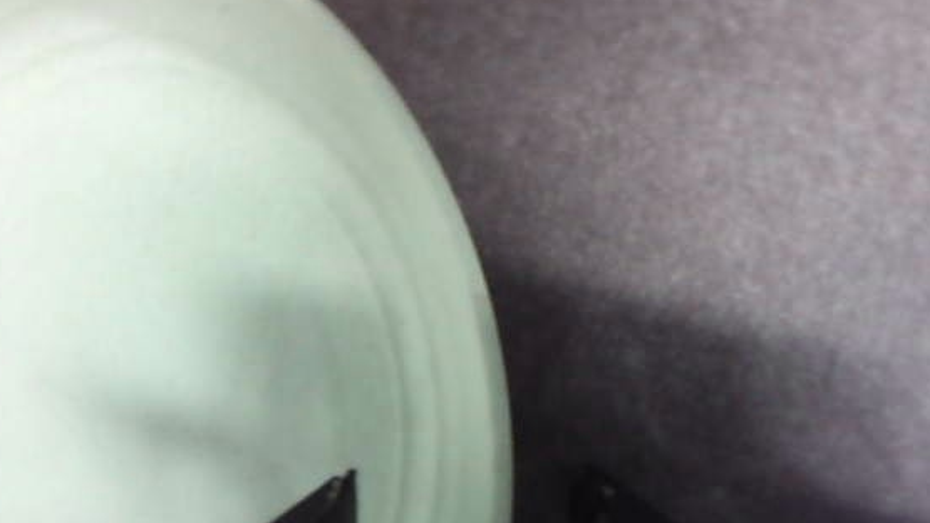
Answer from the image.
Question: Please state the horizontal and vertical adjustment that aligns the gripper's axis with the green plate at (139, 272). Answer in millimeters. Roughly is fine. Just the number. Count right and down as positive.
Answer: -66, -31

Question: How far does the hand have to reach forward to get level with the green plate at (139, 272)? Answer in millimeters. Roughly is fine. Just the number.
Answer: 33

